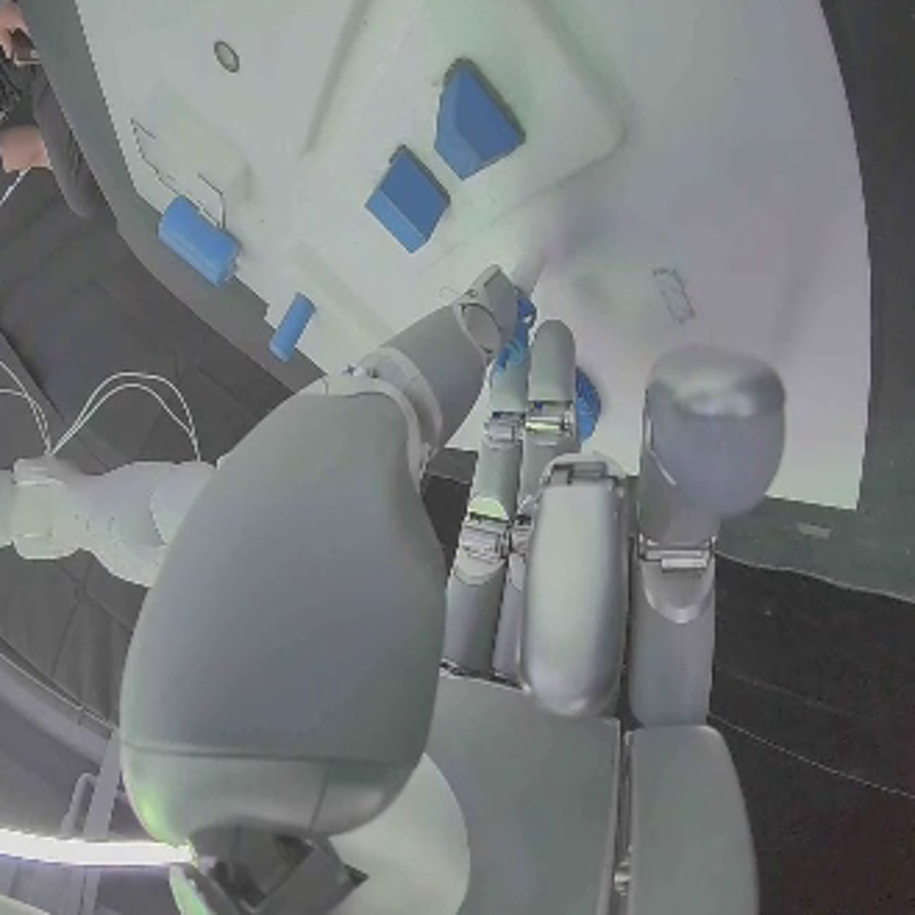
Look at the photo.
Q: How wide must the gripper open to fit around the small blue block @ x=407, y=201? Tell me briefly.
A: Close to 2.0 centimeters.
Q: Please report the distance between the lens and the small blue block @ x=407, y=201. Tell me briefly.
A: Around 10.8 centimeters.
